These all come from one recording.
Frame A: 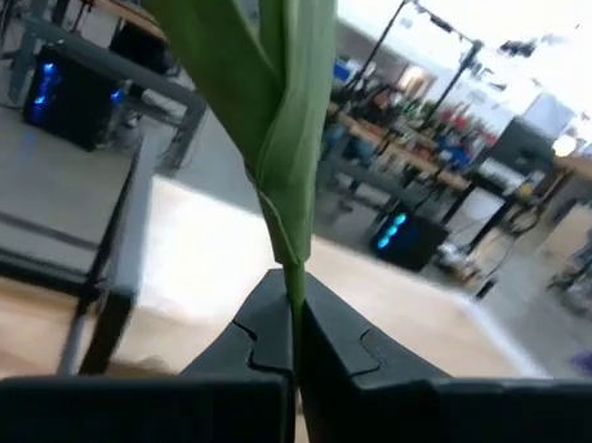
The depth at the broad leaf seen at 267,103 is 0.08m.
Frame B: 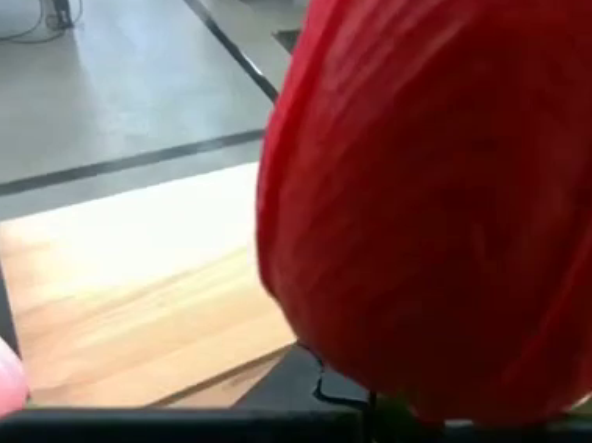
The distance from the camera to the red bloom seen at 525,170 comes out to 0.05m.
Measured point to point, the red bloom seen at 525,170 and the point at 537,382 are 0.03m apart.
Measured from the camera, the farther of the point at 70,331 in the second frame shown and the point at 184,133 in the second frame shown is the point at 184,133 in the second frame shown.
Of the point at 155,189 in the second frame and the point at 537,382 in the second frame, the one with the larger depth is the point at 155,189 in the second frame.
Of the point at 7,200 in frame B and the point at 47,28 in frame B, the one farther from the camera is the point at 47,28 in frame B.
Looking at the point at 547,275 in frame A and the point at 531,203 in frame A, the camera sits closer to the point at 531,203 in frame A.
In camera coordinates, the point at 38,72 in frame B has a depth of 2.41m.
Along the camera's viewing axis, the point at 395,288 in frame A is 0.41m out.
